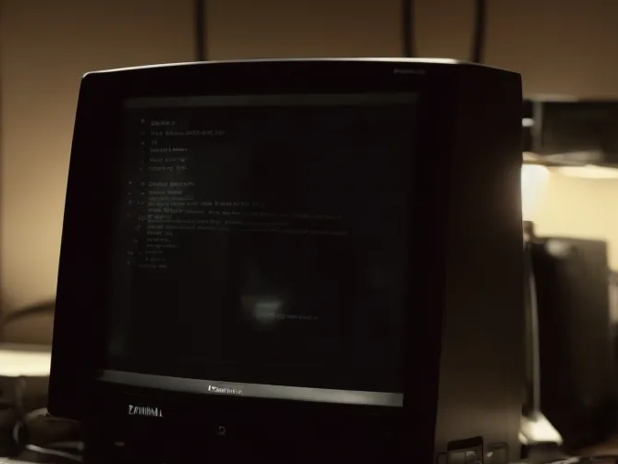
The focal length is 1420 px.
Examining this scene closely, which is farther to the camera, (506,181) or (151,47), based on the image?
(151,47)

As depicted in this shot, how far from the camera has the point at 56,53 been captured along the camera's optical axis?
2238 mm

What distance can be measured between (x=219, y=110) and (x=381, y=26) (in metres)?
0.71

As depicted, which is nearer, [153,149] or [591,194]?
[153,149]

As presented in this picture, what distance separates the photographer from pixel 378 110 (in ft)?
4.28

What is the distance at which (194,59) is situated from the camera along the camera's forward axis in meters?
2.15

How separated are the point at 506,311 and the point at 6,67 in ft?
3.86

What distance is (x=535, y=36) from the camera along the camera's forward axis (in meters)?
1.96

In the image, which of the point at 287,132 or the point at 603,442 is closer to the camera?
the point at 287,132

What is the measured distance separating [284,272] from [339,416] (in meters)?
0.14

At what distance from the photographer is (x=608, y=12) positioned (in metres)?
1.93

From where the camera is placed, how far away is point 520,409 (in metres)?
1.49

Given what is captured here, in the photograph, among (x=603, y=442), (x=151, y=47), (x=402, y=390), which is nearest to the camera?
(x=402, y=390)

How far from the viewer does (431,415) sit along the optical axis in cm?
124

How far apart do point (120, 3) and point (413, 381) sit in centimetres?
113

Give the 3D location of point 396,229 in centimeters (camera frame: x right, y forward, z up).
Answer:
(8, 128, 0)

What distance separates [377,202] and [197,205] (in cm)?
18

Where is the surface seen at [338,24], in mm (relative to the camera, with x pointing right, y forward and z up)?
(39, 2051, 294)

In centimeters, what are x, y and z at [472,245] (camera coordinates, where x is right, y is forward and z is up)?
(14, 130, -1)

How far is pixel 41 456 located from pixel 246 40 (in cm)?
78

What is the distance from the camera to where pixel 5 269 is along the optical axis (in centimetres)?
226

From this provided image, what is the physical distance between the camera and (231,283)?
134 centimetres

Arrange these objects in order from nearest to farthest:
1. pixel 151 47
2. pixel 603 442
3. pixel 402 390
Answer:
pixel 402 390
pixel 603 442
pixel 151 47
